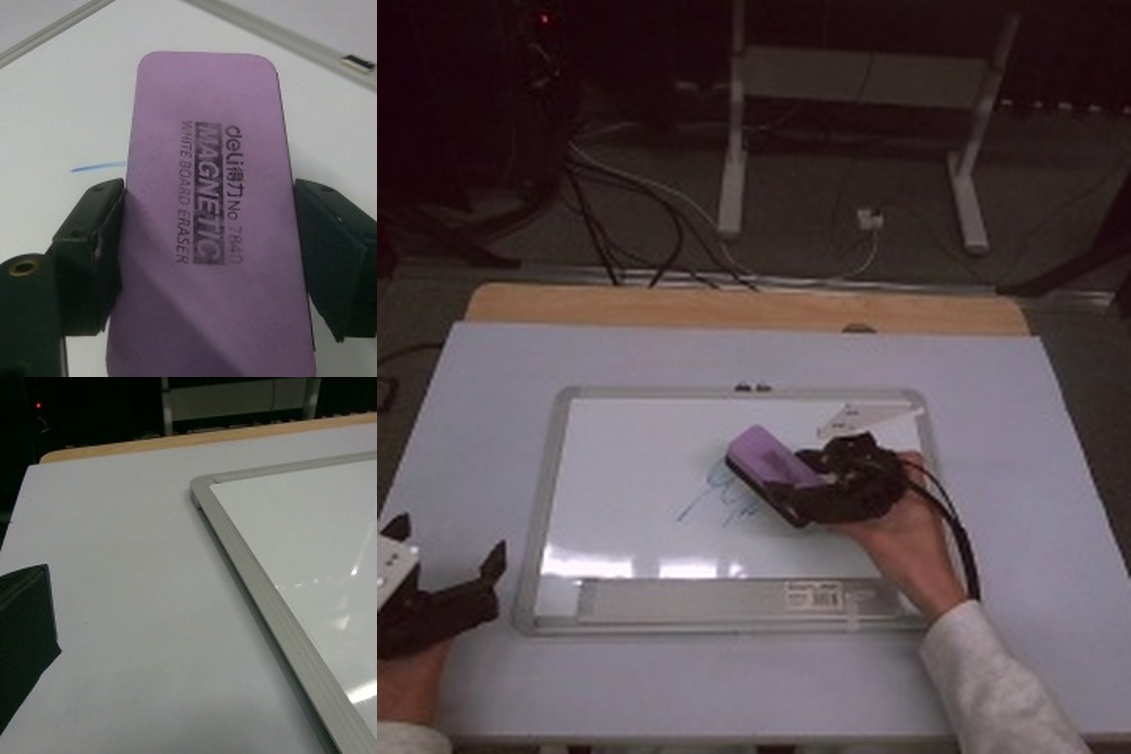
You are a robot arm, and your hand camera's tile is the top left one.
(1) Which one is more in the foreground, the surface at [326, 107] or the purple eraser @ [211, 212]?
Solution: The purple eraser @ [211, 212].
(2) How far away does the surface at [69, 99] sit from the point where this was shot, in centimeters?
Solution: 24.5 cm.
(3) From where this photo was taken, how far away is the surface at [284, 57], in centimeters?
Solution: 23.5 cm.
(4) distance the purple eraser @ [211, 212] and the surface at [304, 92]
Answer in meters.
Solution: 0.156 m.
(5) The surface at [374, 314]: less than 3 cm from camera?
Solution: Nope.
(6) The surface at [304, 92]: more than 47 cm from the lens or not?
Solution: Nope.
